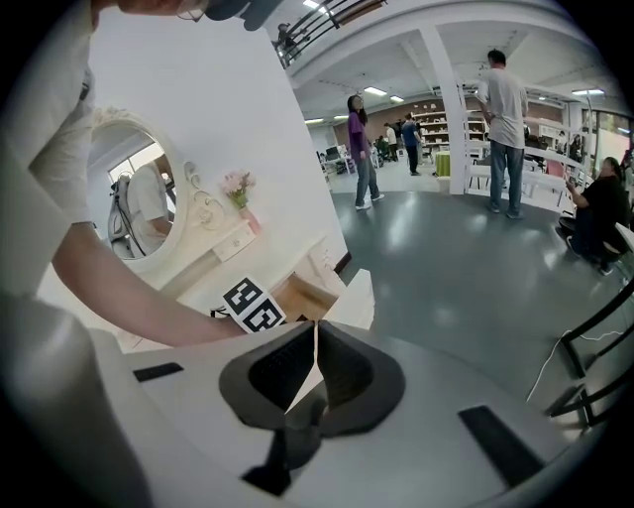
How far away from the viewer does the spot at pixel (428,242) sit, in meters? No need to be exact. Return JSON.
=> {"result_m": 1.25}
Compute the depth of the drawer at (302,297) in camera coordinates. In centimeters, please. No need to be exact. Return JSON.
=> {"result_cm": 45}
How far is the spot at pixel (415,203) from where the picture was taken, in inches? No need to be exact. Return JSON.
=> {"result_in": 75}
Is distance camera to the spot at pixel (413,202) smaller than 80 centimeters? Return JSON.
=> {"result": false}
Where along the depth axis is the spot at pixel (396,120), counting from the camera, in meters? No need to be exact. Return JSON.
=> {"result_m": 3.93}
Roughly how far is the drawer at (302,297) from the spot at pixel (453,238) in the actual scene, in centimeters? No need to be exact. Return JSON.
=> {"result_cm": 155}
